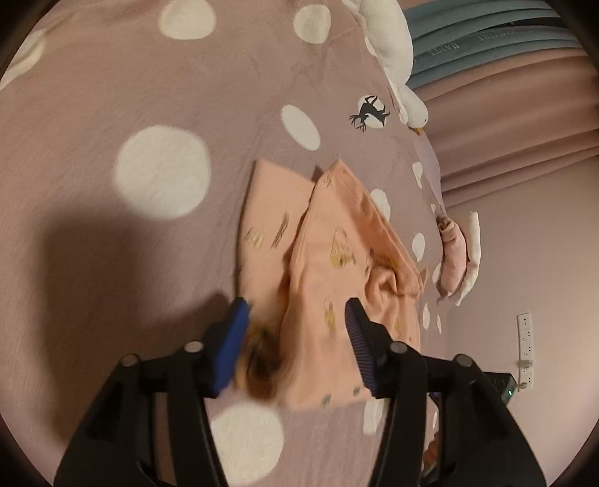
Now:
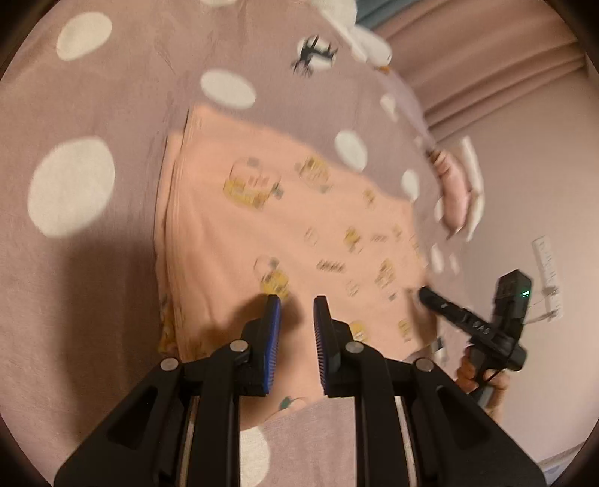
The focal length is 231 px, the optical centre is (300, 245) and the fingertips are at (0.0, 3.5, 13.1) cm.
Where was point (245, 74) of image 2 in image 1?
[315, 118]
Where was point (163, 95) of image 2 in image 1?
[253, 113]
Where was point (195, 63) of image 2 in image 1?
[280, 92]
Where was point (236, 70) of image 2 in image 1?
[309, 112]
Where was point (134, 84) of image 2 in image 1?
[231, 92]
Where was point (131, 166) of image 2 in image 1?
[225, 174]
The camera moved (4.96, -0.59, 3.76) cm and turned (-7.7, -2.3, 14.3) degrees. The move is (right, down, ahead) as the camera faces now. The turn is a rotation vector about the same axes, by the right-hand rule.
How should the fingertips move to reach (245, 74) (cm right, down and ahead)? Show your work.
Same point in image 1: (315, 118)
Lens distortion: too large to triangulate
Depth ~ 21.9 cm
Right of the camera ~ -6.7 cm
Down from the camera ~ -20.9 cm
Offset = (right, down, depth) - fingertips = (-6.7, -20.9, 21.9) - (0.0, 3.5, 13.1) = (-6.7, -24.4, 8.8) cm
Between the fingers? no
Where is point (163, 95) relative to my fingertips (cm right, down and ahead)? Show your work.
Same point in image 1: (253, 113)
Lens distortion: too large to triangulate
Depth ~ 14.5 cm
Right of the camera ~ -12.3 cm
Down from the camera ~ -13.4 cm
Offset = (right, down, depth) - fingertips = (-12.3, -13.4, 14.5) - (0.0, 3.5, 13.1) = (-12.3, -16.9, 1.4) cm
Between the fingers? no
